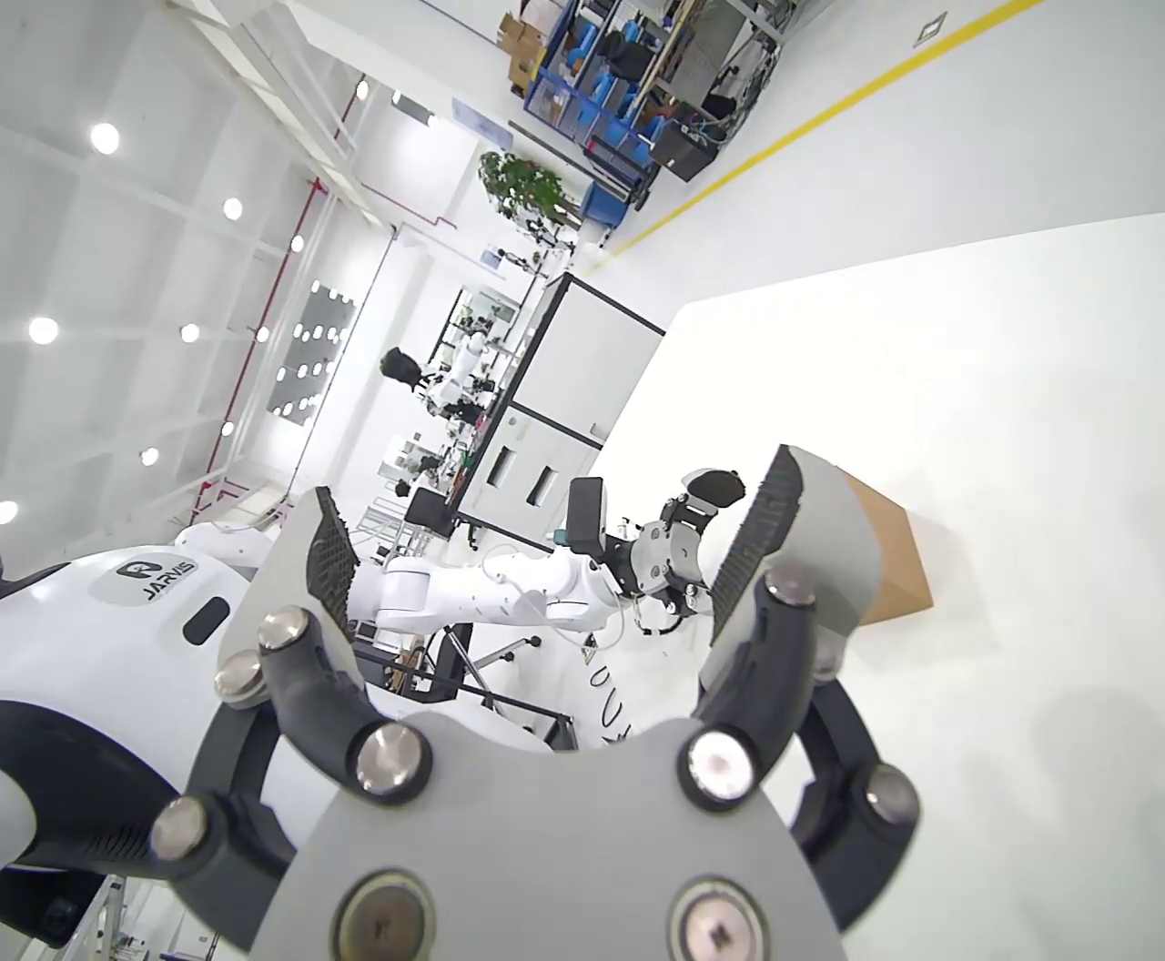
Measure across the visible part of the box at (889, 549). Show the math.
Real size ~ 8.7 cm
Endpoints: (884, 497), (897, 616)
Size in the image = sqrt((897 - 884)**2 + (616 - 497)**2) = 120 px
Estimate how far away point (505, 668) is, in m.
2.718
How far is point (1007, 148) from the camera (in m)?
1.094
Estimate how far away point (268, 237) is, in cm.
512.1
